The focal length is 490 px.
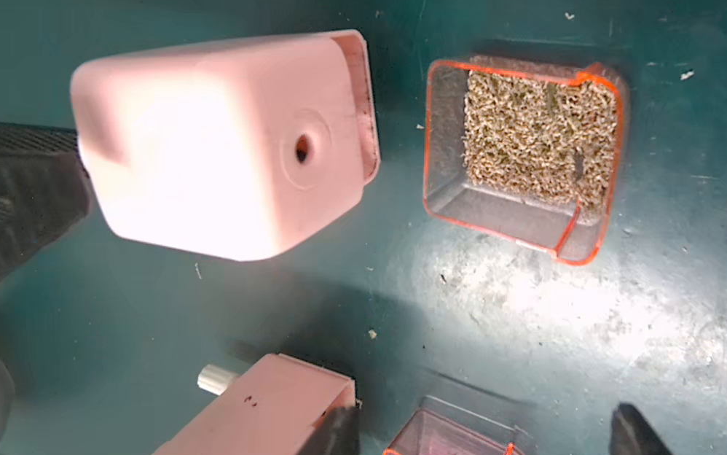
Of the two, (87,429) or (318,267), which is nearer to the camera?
(318,267)

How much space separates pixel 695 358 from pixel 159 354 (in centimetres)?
30.1

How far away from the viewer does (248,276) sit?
0.277m

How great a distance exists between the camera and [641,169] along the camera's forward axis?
15.2 centimetres

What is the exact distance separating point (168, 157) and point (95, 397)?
1.069 ft

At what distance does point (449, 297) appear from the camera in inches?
8.44

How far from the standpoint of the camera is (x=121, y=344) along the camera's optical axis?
1.194 feet

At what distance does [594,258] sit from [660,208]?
0.095ft

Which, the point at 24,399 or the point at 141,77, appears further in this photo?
the point at 24,399

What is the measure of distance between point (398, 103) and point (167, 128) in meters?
0.090

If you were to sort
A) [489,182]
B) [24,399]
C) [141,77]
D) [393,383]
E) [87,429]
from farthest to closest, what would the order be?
[24,399] → [87,429] → [393,383] → [489,182] → [141,77]

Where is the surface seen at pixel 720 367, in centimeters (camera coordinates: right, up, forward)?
(12.9, -4.8, 16.2)

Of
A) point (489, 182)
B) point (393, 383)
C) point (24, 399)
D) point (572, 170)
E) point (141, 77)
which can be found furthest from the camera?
point (24, 399)

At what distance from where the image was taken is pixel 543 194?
6.81 inches

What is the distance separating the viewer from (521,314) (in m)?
0.198

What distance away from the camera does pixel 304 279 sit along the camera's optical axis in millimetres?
255

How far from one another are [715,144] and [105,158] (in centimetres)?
17.8

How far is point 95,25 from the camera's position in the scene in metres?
0.269

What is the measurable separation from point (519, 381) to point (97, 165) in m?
0.170

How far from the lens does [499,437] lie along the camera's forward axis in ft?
0.746

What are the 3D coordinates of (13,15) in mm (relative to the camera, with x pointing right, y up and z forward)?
(-187, 110, 300)

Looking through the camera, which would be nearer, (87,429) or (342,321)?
(342,321)

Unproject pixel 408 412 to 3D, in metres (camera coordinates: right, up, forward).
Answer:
(0.024, -0.083, 0.251)
